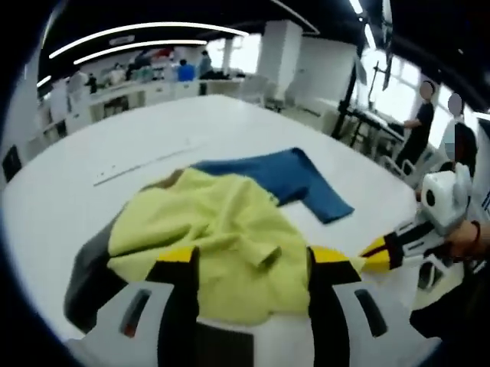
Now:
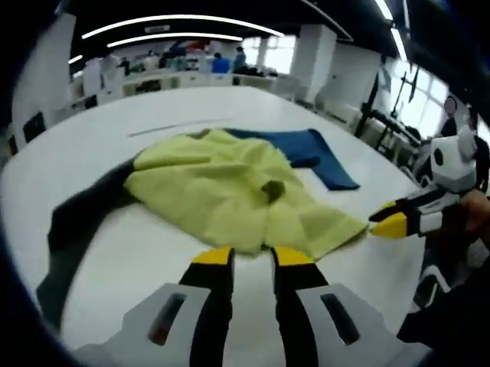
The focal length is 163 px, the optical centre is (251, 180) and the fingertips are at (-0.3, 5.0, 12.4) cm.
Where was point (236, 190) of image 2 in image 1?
[228, 265]
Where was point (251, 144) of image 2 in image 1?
[233, 187]
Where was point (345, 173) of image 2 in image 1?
[337, 198]
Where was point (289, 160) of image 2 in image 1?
[277, 199]
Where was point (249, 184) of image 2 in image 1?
[241, 256]
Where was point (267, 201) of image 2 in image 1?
[264, 268]
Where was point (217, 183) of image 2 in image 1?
[207, 261]
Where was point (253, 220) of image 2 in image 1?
[255, 297]
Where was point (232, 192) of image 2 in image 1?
[224, 269]
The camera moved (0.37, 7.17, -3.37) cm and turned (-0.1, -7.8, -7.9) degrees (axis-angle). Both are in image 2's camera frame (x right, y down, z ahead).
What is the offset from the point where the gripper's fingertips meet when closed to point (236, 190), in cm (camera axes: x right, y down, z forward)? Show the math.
In image 1: (228, 265)
Lens distortion: too large to triangulate
Depth by eye ≈ 18.3 cm
Right of the camera = (x - centre x) * depth / focal length = (236 - 251) * 18.3 / 163 = -1.7 cm
Down from the camera = (y - centre y) * depth / focal length = (190 - 180) * 18.3 / 163 = 1.1 cm
Offset = (right, down, depth) - fingertips = (-1.7, 1.1, 18.3) - (-0.3, 5.0, 12.4) = (-1.4, -3.9, 5.9) cm
Would the fingertips close on that exact spot? no
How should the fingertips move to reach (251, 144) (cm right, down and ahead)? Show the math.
In image 1: (233, 187)
Lens distortion: small
Without the rotation = (233, 187) rotated by (0.1, 7.8, 7.9) degrees = (254, 186)
Parallax in y = 186 - 144 = 42 px
Pixels from centre = 186 - 180 = 6 px
Depth = (focal length * move down - pixels from centre * move ahead) / parallax = (163 * 7.17 - 6 * (-3.37)) / 42 = (1168.71 - (-20.22)) / 42 = 1188.93 / 42 = 28.3 cm
Right of the camera = (x - centre x) * depth / focal length = (251 - 251) * 28.3 / 163 = 0.0 cm
Down from the camera = (y - centre y) * depth / focal length = (144 - 180) * 28.3 / 163 = -6.3 cm
Offset = (right, down, depth) - fingertips = (0.0, -6.3, 28.3) - (-0.3, 5.0, 12.4) = (0.3, -11.3, 15.9) cm
Would the fingertips close on that exact spot? no
